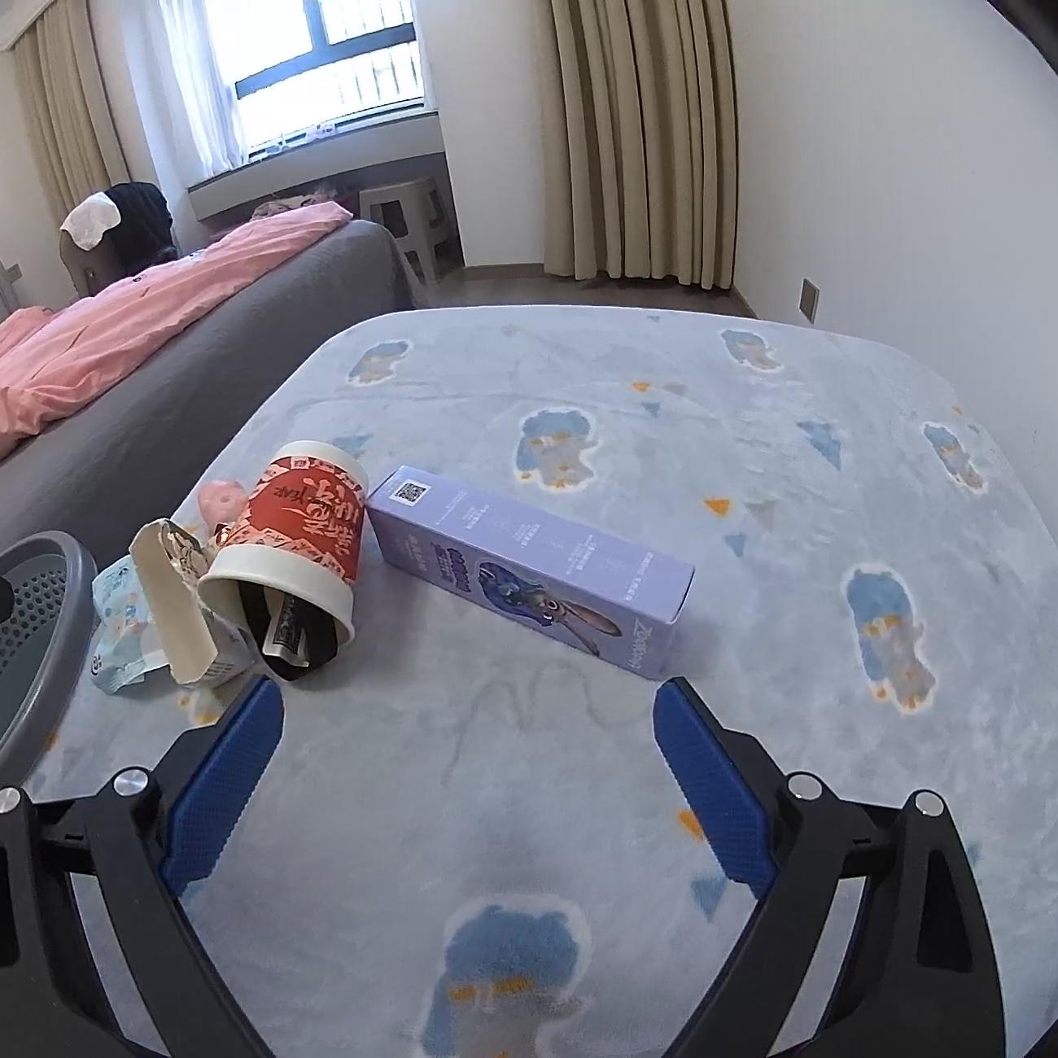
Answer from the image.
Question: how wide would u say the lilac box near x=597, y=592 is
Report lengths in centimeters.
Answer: 5.0 cm

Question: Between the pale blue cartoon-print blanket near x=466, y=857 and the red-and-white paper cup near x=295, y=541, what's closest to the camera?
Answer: the pale blue cartoon-print blanket

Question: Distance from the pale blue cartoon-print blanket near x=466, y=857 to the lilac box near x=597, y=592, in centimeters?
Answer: 11.1 cm

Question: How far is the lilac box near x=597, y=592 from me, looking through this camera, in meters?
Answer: 0.181 m

